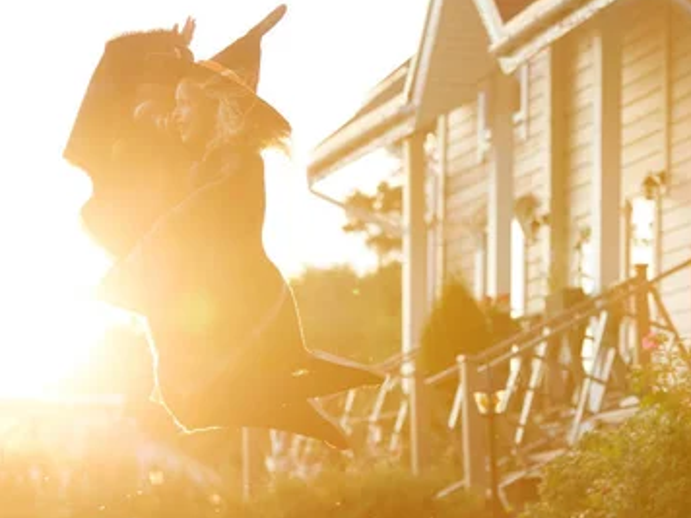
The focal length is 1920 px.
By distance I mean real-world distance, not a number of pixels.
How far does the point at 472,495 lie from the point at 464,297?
349 centimetres

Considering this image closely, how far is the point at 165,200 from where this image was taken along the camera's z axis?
142 inches

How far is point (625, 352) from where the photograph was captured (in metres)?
19.8

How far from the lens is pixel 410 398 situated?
1884 cm

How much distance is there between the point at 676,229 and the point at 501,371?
2363 mm

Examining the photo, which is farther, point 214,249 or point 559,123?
point 559,123

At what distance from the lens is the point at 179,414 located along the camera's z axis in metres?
3.56

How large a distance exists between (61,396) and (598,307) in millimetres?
5674

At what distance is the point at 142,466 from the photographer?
30.0 metres

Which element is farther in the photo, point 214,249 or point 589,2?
point 589,2

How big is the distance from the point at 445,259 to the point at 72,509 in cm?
813

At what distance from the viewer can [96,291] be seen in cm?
356

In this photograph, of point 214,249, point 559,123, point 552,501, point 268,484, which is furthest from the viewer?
point 559,123

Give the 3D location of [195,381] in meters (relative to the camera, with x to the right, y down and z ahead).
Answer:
(-0.27, 0.22, 3.52)

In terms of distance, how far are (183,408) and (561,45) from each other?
18.9 metres

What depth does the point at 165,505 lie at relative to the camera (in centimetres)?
1820

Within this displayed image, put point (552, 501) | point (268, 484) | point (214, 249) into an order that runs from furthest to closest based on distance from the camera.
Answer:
point (268, 484) → point (552, 501) → point (214, 249)

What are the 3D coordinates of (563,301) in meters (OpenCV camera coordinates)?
(2.23, 0.44, 19.48)

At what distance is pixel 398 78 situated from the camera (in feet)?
80.9

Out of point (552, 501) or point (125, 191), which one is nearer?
point (125, 191)

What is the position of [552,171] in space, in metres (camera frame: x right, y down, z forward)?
(2.33, -0.99, 21.56)

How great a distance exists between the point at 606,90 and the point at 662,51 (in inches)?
66.0

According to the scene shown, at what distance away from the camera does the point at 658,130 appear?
65.4 feet
